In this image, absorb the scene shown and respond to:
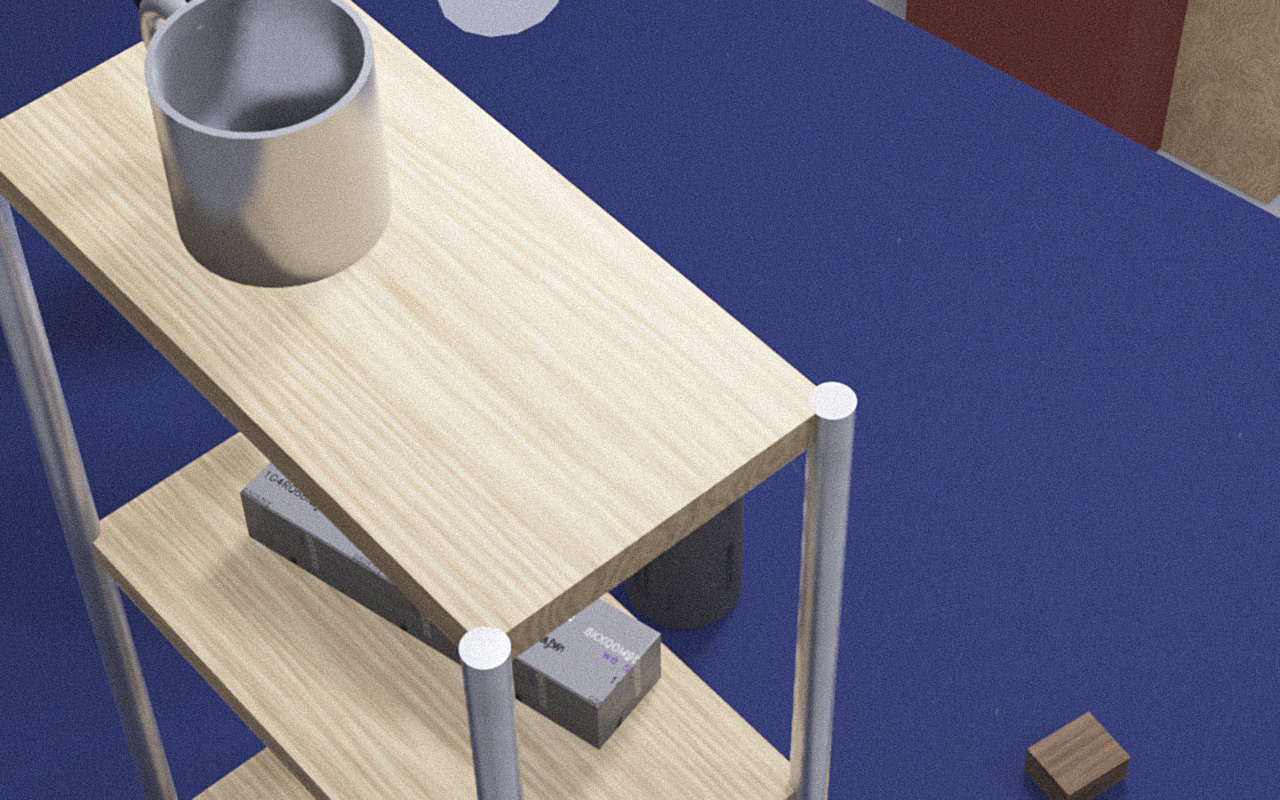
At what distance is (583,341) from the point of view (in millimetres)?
950

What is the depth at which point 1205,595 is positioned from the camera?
1508 millimetres

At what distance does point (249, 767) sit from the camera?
142.4 centimetres

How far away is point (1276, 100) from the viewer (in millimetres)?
2599

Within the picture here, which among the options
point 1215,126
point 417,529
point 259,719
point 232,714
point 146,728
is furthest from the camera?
point 1215,126

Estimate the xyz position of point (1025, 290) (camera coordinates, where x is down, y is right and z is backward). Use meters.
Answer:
(-0.068, 0.239, -1.657)

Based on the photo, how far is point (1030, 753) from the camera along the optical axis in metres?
1.42

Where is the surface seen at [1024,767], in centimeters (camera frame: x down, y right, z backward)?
(19.7, 20.6, -143.5)

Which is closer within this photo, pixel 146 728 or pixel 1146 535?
pixel 146 728

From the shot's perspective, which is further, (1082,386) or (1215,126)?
(1215,126)

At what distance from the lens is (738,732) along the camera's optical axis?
1.14m

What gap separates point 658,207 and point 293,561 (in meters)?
0.57

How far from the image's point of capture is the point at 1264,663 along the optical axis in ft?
4.85

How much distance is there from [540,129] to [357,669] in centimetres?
66.3

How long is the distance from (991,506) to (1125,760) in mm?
194

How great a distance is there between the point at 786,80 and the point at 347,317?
0.86 meters

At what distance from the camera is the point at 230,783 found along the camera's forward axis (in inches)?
55.84

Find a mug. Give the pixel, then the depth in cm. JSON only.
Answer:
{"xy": [275, 179], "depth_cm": 92.6}
